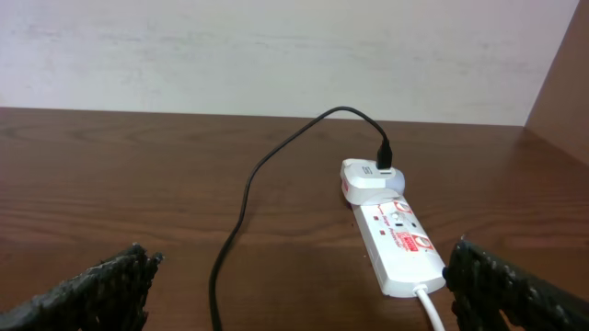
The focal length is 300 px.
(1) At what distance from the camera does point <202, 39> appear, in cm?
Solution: 53.3
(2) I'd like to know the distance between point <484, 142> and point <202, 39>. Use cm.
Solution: 55.4
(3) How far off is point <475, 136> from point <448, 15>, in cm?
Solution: 23.2
